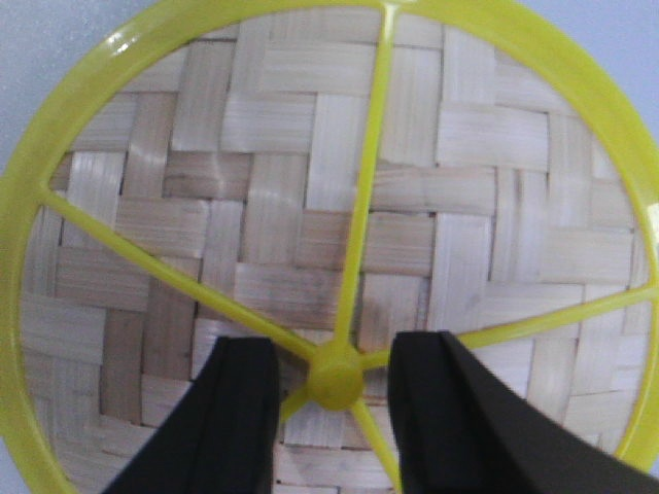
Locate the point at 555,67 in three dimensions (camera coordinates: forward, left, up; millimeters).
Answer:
(145, -65, 48)

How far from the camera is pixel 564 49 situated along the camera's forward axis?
14.6 centimetres

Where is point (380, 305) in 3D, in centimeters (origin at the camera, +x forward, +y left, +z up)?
(13.5, -1.4, -1.9)

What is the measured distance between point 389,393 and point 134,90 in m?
0.106

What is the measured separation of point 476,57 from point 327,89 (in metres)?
0.043

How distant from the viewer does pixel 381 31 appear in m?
0.140

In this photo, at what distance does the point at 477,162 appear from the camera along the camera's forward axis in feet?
0.456

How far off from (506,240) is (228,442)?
0.094 meters

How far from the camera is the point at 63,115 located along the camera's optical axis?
14.5cm

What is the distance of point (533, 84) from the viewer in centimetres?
14.4

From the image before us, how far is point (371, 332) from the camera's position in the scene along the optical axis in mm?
135

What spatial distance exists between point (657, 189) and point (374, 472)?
0.116 metres

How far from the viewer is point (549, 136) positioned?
144 mm

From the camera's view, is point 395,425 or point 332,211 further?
point 332,211

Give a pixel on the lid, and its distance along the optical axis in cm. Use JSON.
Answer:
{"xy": [340, 215], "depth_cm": 13.5}

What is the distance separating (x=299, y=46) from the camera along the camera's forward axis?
0.458ft

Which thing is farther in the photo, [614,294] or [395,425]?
[614,294]
